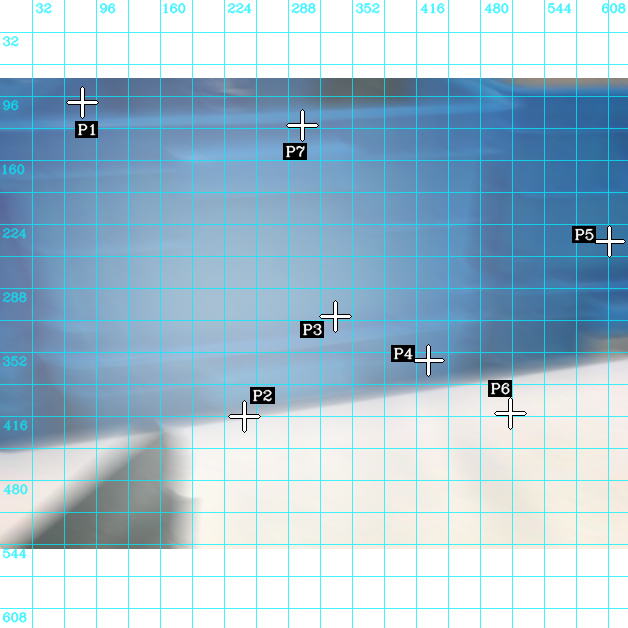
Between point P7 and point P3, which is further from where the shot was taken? point P3
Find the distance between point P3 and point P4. 0.086 meters
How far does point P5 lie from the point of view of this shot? 0.466 meters
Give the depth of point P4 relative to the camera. 0.459 meters
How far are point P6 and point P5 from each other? 0.172 meters
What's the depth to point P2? 0.433 meters
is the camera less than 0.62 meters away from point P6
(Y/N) Y
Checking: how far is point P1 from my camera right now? 0.538 meters
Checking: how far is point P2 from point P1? 0.315 meters
